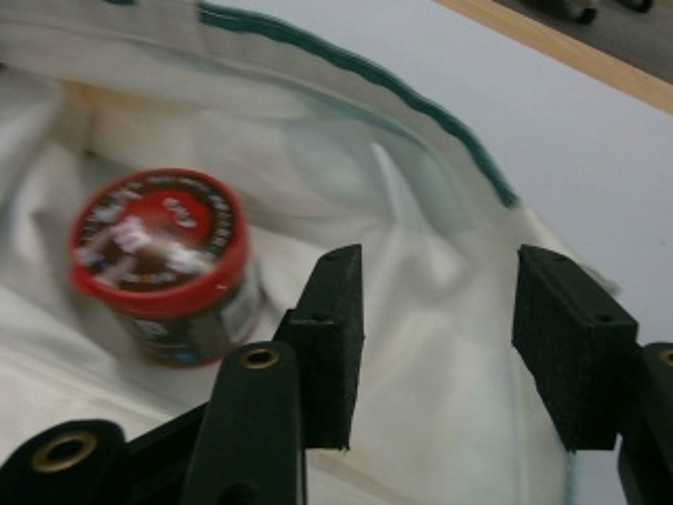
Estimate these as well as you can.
- Longest visible extent of the jar at x=160, y=268? (Unit: mm)
- 90 mm.
- Depth estimate for the jar at x=160, y=268, please. (Unit: mm)
- 167 mm.
